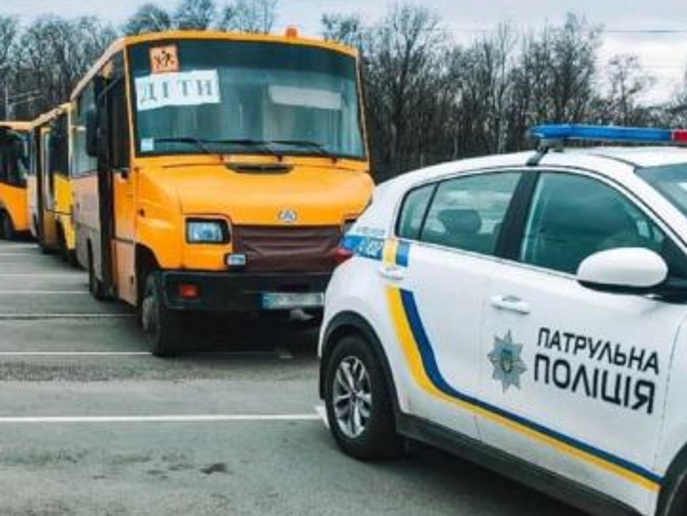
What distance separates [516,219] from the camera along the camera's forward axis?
14.7ft

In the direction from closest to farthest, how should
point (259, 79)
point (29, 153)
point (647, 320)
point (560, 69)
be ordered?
point (647, 320) < point (259, 79) < point (29, 153) < point (560, 69)

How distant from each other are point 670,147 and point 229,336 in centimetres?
658

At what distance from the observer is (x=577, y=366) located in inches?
151

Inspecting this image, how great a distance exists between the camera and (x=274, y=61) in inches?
362

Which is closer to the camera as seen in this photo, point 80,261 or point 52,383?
point 52,383

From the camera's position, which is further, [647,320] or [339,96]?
[339,96]

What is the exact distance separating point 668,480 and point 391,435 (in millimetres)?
2168

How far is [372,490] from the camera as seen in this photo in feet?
16.4

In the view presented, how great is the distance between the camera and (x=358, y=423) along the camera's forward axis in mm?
5517

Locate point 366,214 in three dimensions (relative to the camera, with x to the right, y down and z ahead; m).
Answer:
(0.14, -0.27, 5.75)

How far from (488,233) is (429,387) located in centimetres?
86

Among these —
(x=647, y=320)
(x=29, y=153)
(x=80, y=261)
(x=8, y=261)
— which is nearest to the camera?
(x=647, y=320)

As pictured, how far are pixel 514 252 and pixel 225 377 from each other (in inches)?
164

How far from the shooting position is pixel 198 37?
29.9ft

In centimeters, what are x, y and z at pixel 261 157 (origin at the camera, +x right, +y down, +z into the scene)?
(-78, -95, 876)

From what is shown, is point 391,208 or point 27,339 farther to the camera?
point 27,339

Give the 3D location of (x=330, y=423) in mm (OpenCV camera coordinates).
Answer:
(-85, 1048, 5805)

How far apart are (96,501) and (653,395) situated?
2826mm

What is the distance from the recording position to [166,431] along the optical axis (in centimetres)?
611

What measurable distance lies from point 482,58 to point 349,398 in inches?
3004

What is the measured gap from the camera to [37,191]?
70.9 feet

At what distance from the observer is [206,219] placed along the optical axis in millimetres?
8052
